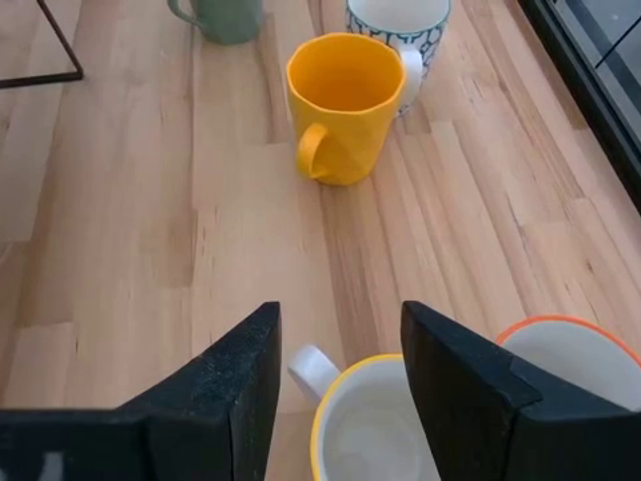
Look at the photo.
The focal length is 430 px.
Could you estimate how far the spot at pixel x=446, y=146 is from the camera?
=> Around 0.422 m
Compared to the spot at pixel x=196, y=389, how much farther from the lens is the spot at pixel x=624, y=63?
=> Around 1.732 m
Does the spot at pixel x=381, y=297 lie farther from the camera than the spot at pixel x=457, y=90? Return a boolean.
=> False
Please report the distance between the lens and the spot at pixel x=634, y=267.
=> Around 0.364 m
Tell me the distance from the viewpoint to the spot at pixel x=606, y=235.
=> Around 0.378 m
